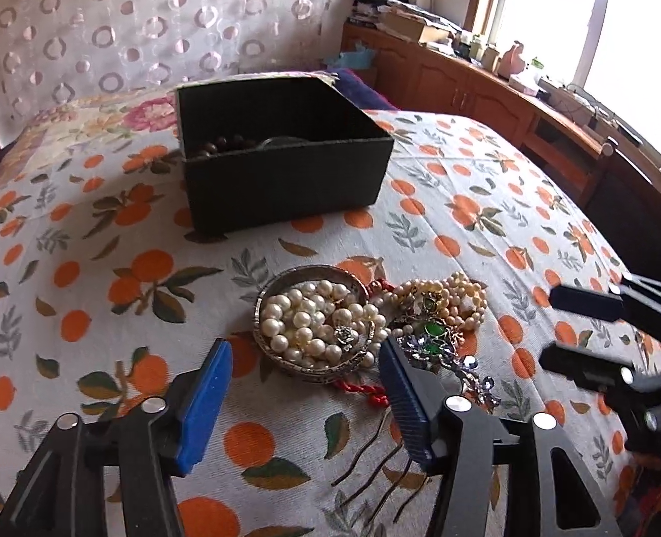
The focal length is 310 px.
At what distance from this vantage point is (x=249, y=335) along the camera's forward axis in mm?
146

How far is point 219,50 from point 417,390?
2.139 metres

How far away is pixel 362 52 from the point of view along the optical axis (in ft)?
5.110

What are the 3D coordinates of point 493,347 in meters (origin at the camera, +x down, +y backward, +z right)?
(0.047, -0.163, 0.097)

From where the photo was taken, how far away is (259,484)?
0.338ft

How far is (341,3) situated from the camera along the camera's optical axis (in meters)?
1.580

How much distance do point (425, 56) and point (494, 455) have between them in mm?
1801

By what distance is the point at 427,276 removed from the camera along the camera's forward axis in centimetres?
19.0

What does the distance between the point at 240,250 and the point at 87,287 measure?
0.321 feet

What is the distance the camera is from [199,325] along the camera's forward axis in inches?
5.65

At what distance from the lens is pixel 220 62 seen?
1.592 m

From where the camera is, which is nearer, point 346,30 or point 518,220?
point 518,220

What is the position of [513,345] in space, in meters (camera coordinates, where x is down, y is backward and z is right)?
(0.048, -0.167, 0.115)

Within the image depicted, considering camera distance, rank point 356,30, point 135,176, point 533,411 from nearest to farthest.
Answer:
1. point 533,411
2. point 135,176
3. point 356,30

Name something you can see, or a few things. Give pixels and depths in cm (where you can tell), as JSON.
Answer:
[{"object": "dark hair comb", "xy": [378, 473], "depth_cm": 11.3}, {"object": "floral quilt", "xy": [105, 119], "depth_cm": 78.6}, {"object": "red cord", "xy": [365, 389]}, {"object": "black open box", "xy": [282, 164], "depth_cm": 16.0}]

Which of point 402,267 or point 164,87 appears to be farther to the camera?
point 164,87

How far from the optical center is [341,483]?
0.357 feet

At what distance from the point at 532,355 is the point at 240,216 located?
203 mm
